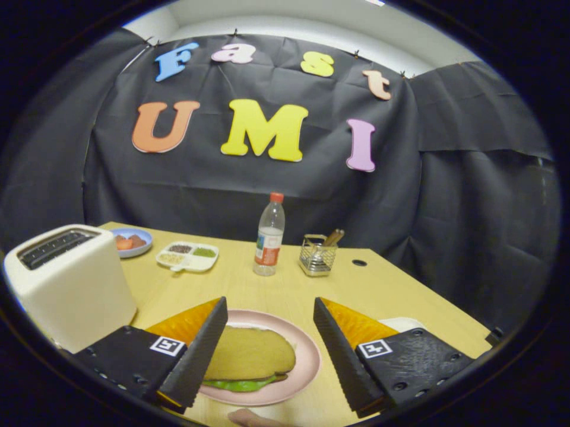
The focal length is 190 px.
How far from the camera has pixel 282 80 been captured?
727 mm

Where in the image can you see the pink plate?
(310, 362)

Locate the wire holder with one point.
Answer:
[317,256]

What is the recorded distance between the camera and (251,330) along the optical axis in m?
0.232

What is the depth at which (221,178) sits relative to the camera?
751 millimetres

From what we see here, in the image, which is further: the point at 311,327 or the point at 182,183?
the point at 182,183

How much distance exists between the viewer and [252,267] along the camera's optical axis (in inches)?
19.84

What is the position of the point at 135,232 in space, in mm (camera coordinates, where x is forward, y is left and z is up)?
(502, 513, -70)

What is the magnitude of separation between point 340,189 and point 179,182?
0.724 meters

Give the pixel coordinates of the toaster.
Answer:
(70, 284)

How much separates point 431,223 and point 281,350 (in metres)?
0.989

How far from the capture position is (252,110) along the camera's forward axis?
0.731 metres

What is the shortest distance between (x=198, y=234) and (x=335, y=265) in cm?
56.9

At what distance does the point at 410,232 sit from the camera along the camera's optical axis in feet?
3.039

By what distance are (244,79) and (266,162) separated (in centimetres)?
52.8

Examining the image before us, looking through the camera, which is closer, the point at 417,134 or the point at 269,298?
the point at 269,298

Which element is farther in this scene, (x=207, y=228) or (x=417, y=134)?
(x=417, y=134)

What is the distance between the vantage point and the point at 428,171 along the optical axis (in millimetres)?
812

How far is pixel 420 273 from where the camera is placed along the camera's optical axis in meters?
0.792

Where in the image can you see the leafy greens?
[239,384]

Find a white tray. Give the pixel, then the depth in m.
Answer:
(406, 322), 0.255 m

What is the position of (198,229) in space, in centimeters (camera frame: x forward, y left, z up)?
(75.5, 37.1, -7.8)
